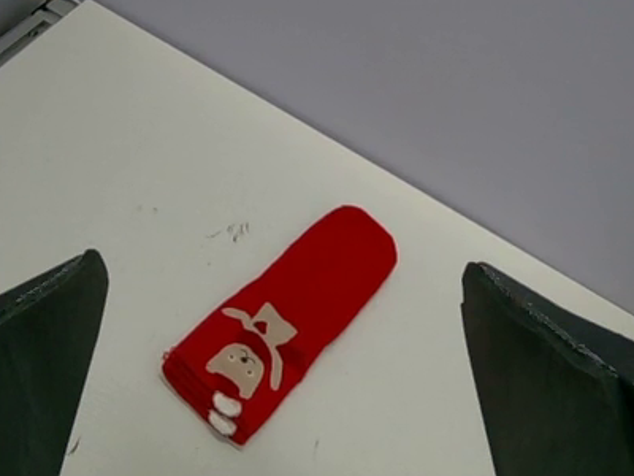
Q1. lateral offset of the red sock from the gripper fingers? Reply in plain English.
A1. Close to 3.7 cm to the left.

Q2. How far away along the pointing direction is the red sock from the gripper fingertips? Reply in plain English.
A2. 12.4 cm more.

